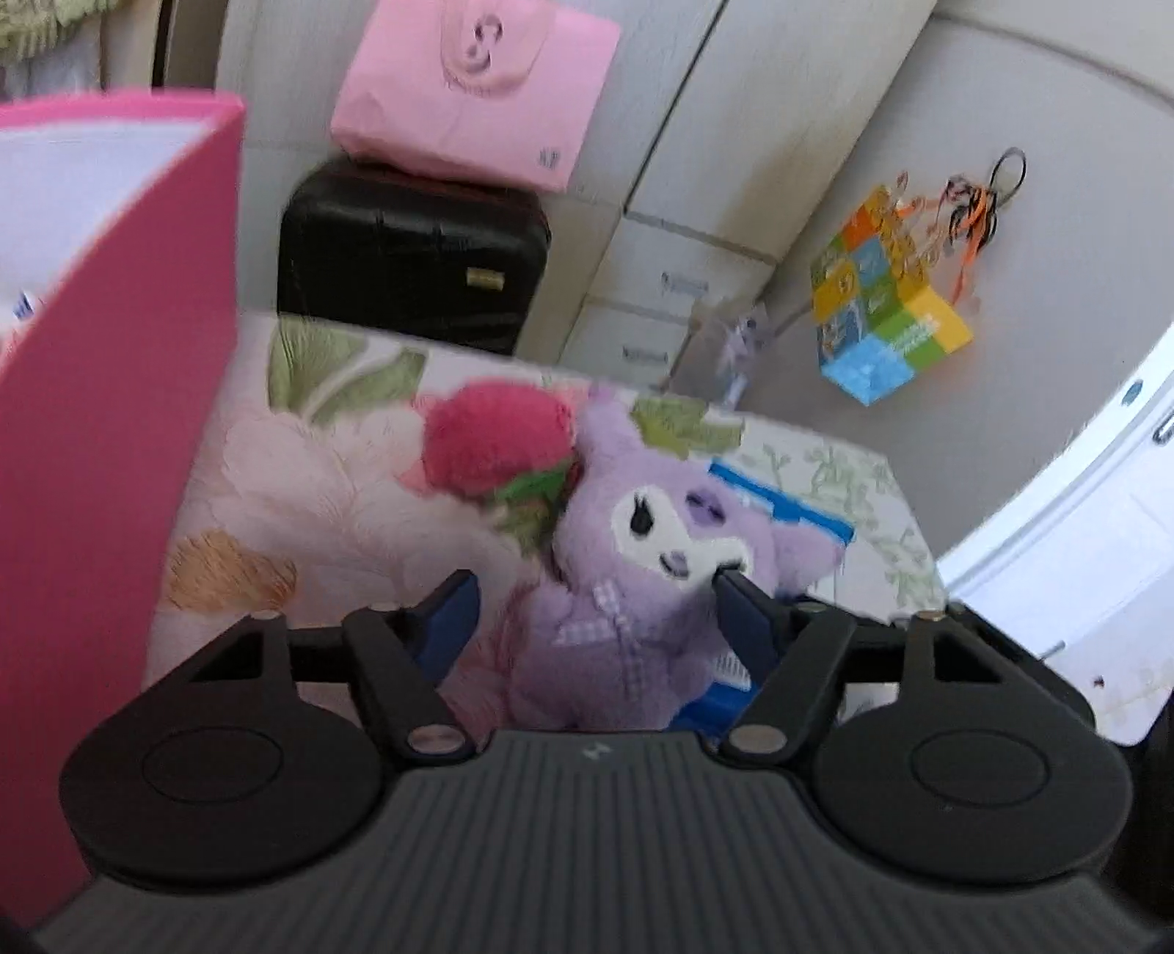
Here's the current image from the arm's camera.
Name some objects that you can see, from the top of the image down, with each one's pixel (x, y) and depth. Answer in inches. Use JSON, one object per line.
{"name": "pink bag", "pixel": [491, 92], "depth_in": 21.6}
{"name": "white door", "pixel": [779, 94], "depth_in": 27.6}
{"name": "white wardrobe", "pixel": [717, 128], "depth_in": 29.2}
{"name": "black suitcase", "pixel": [366, 245], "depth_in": 22.8}
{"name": "colorful gift bag", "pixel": [881, 321], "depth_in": 22.8}
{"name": "clear plastic bag", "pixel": [715, 365], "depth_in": 40.0}
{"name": "pink fluffy ball", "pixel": [477, 440], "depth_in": 6.7}
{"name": "purple plush toy", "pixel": [629, 635], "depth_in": 6.0}
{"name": "blue plastic package", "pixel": [712, 715], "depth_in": 6.7}

